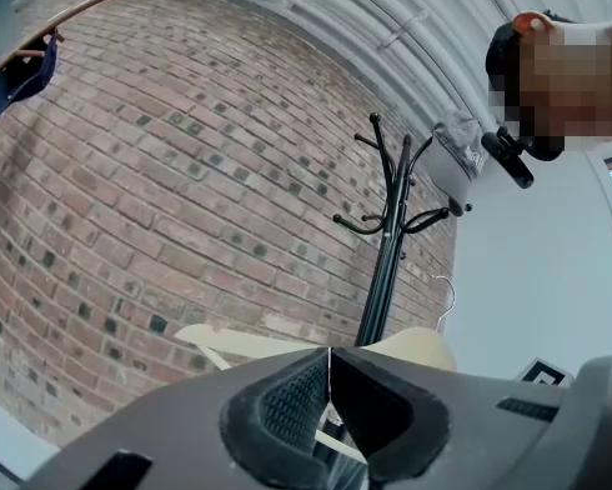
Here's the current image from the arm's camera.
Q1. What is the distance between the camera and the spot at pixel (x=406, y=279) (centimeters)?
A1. 82.5 centimeters

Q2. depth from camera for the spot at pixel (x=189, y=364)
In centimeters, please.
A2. 41.9 centimeters

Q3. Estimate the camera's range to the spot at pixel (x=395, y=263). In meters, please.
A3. 0.372 meters

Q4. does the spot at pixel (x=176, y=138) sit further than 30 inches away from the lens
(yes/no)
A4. no

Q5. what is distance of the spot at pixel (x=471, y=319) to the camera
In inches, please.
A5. 32.9 inches

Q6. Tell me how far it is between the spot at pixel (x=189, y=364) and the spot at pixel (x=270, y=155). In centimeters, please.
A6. 67.6 centimeters

